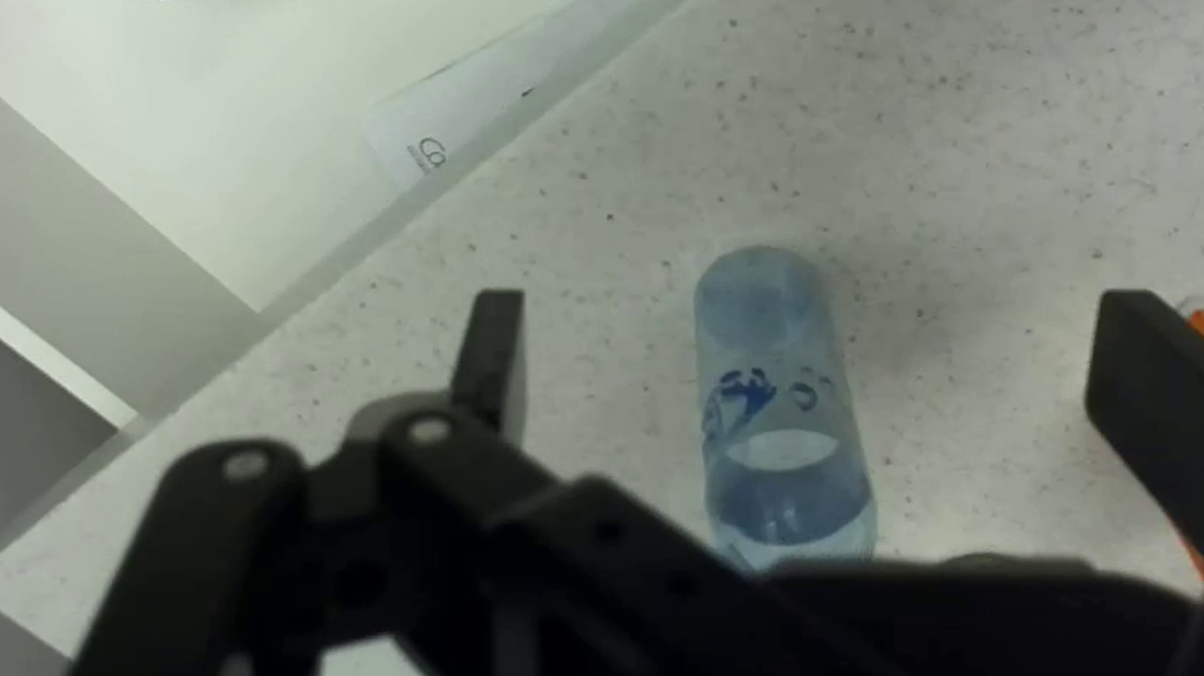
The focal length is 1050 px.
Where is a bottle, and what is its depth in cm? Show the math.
Position in the image: (789, 501)
Edges: (703, 415), (848, 397)
Size in the image = √((848 − 703)² + (415 − 397)²) = 146 px
Physical size ≈ 3.4 cm
Distance from the camera = focal length × physical size / size in the image = 1050 × 3.4 / 146 = 24.5 cm
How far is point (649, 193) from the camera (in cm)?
28.4
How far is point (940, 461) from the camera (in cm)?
32.1
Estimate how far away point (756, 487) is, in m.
0.227
